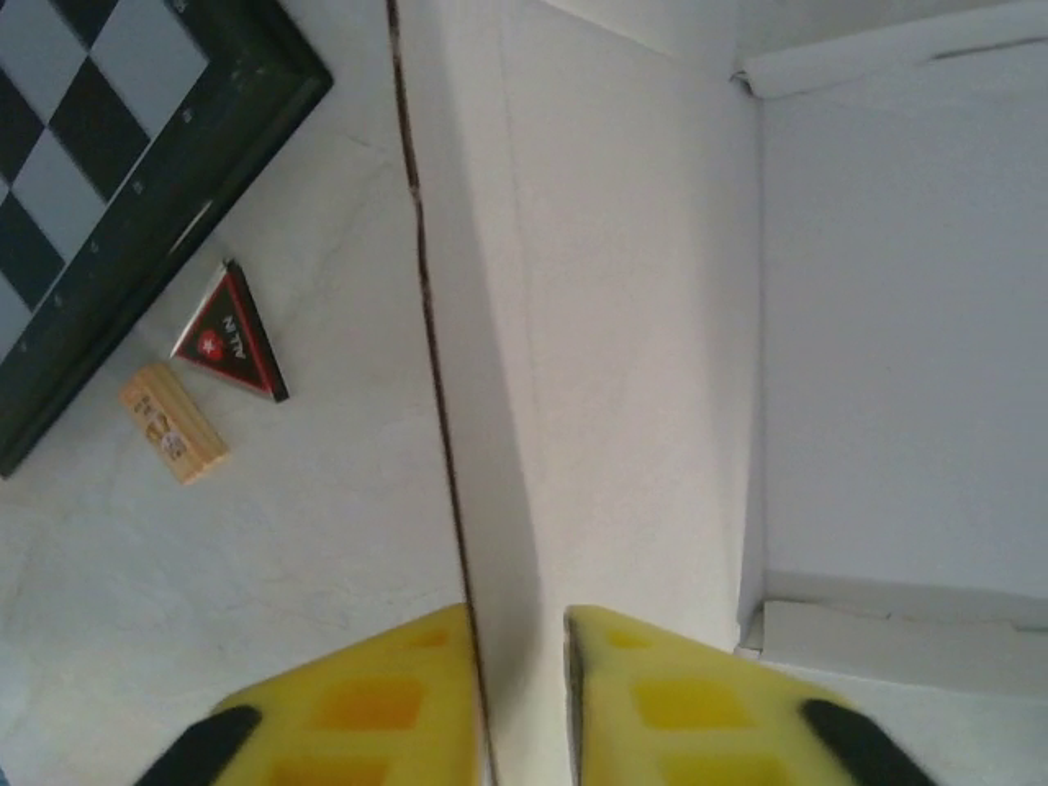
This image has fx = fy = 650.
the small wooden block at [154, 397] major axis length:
0.06 m.
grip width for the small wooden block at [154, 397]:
0.03 m.
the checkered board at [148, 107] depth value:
0.24 m.
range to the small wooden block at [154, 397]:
0.33 m.
